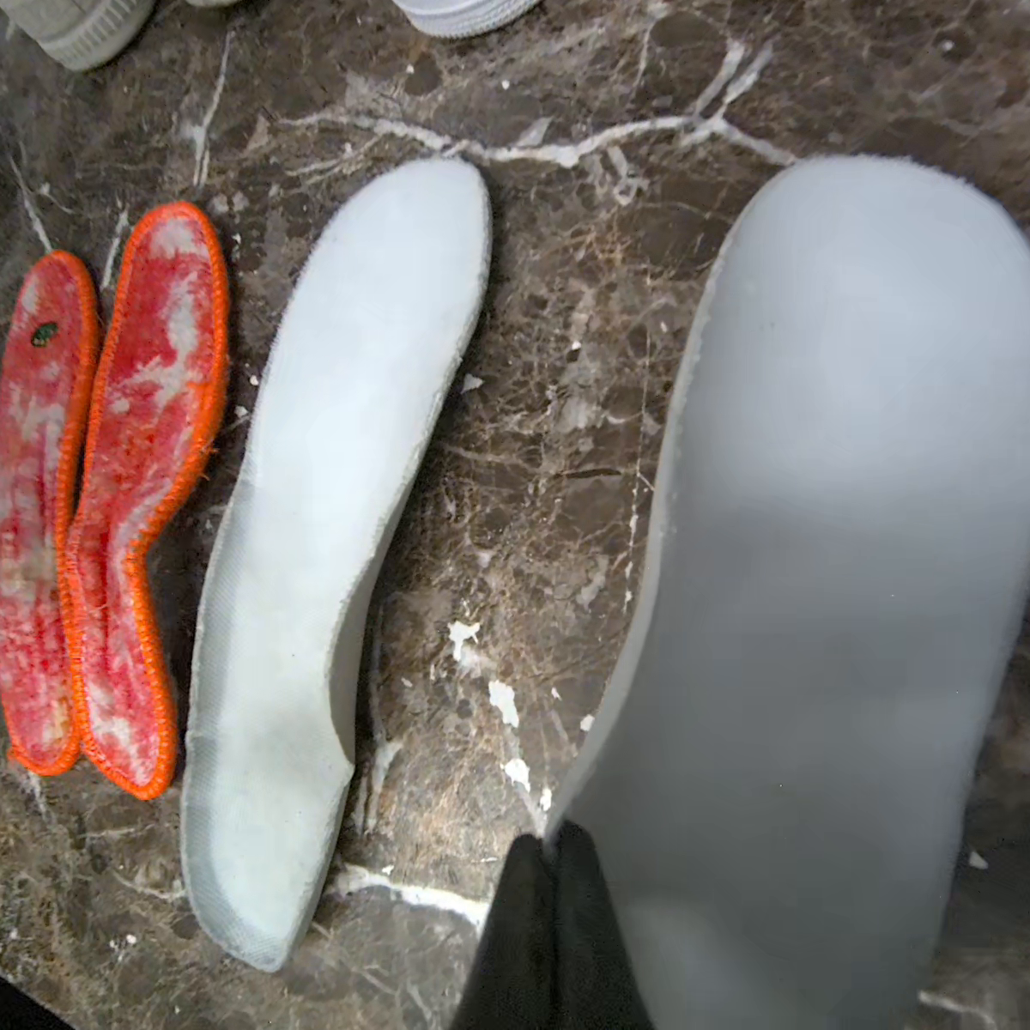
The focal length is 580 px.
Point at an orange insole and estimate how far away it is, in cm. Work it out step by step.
Pixel: (48, 362)
Endpoints: (28, 768), (52, 254)
Span in the image = √((52 - 28)² + (768 - 254)²) = 515 px
Real span ≈ 23.3 cm
Depth = focal length × real span / span in the image = 580 × 23.3 / 515 = 26.2 cm
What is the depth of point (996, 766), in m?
0.133
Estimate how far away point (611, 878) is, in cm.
9.6
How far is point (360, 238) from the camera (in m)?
0.209
